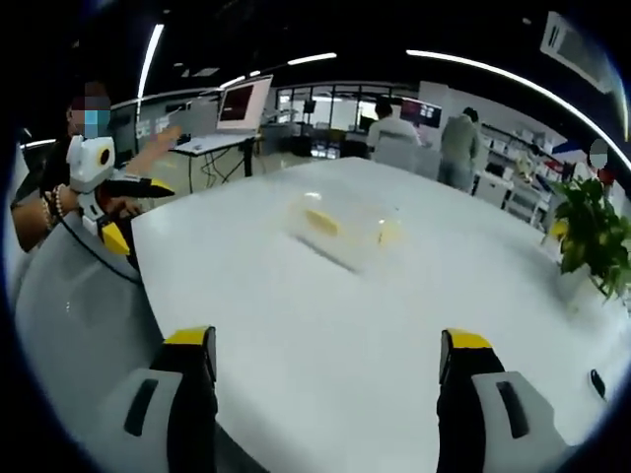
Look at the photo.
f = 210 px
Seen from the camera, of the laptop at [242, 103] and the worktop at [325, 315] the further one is the laptop.
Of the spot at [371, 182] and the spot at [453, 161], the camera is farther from the spot at [453, 161].
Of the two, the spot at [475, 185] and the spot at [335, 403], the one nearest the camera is the spot at [335, 403].
